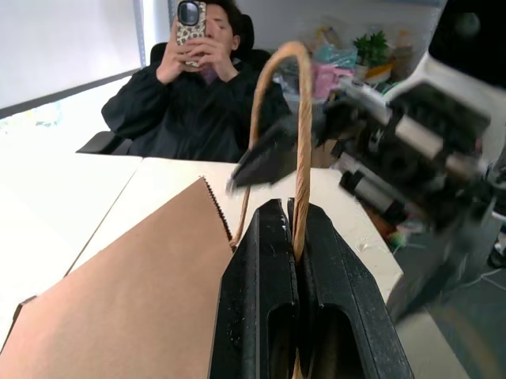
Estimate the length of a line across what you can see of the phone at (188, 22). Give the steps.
True size ≈ 7.2 cm
Opposite edges: (177, 22), (204, 23)
Size in the image = √((204 − 177)² + (23 − 22)²) = 27 px
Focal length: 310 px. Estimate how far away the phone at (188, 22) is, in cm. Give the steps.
Distance from the camera = focal length × true size ÷ size in the image = 310 × 7.2 ÷ 27 = 82.7 cm
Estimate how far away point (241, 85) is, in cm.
86.0
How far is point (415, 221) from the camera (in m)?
0.14
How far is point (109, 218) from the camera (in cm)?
44.3
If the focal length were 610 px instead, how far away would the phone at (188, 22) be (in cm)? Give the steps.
Distance from the camera = focal length × true size ÷ size in the image = 610 × 7.2 ÷ 27 = 162.7 cm
